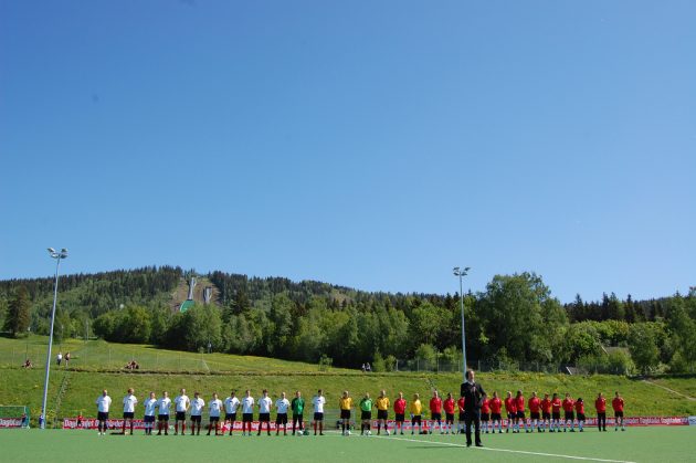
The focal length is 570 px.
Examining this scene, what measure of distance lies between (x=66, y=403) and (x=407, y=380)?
100 ft

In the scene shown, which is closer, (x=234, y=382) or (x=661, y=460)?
(x=661, y=460)

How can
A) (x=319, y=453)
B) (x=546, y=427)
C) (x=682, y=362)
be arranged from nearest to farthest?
1. (x=319, y=453)
2. (x=546, y=427)
3. (x=682, y=362)

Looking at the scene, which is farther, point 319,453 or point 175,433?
point 175,433

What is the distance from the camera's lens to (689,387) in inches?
2378

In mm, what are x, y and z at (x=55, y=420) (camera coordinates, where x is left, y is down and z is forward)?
(17390, 11243, 33750)

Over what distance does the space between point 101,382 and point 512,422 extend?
112ft

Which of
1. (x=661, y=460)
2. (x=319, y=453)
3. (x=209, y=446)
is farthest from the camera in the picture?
(x=209, y=446)

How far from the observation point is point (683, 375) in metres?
65.4

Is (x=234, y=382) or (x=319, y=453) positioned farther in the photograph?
(x=234, y=382)

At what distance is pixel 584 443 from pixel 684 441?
394 cm

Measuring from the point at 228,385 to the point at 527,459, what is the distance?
4194 cm

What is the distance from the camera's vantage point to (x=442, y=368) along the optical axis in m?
61.8

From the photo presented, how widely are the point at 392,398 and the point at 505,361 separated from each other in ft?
92.5

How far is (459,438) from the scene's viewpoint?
63.6 ft

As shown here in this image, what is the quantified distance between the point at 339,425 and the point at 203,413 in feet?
31.1

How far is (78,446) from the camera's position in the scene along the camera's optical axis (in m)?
14.5

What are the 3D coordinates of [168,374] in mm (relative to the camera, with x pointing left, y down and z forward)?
(16016, 12714, 50594)

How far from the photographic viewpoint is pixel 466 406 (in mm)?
13766

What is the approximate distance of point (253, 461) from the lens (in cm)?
1081

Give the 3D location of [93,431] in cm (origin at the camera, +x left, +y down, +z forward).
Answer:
(1096, 861, 2441)

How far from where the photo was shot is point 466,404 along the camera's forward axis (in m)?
13.8

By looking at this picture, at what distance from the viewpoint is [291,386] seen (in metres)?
51.5
